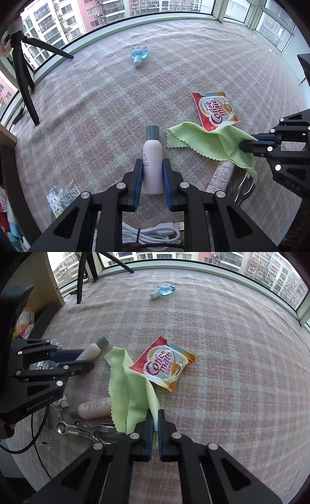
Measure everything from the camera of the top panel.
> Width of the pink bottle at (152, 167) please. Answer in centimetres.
Around 2.1 cm.
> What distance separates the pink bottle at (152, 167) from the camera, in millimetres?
Around 116 mm.
